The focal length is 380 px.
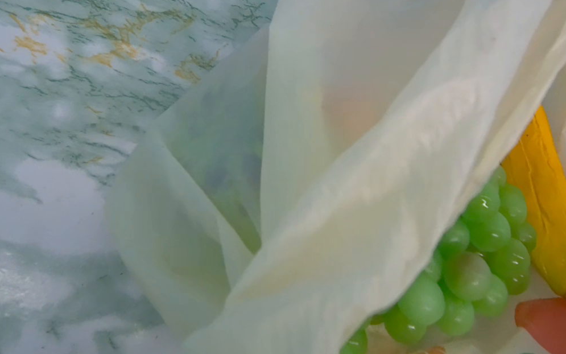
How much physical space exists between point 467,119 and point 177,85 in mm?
147

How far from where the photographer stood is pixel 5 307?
14.4cm

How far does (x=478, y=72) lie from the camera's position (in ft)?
0.271

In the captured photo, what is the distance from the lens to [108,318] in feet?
0.514

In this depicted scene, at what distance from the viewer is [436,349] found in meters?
0.198

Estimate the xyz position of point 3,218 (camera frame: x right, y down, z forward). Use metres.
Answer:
(-0.109, 0.014, 0.150)

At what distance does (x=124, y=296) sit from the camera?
0.527 feet

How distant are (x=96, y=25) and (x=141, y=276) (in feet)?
0.379

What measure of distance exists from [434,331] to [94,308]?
15.6 centimetres

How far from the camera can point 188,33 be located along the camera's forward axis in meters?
0.201

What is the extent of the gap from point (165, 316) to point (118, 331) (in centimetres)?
1.8

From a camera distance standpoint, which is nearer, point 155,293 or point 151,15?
point 155,293

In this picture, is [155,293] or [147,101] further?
[147,101]

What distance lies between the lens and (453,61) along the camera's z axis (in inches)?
3.23

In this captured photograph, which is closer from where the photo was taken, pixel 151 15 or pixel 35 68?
pixel 35 68

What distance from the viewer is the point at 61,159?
0.533ft

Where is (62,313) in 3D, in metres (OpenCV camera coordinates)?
(-0.084, 0.048, 0.151)

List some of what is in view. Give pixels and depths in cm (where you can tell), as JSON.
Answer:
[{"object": "yellow banana", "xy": [549, 213], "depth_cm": 22.7}, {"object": "plastic bag", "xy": [394, 48]}]
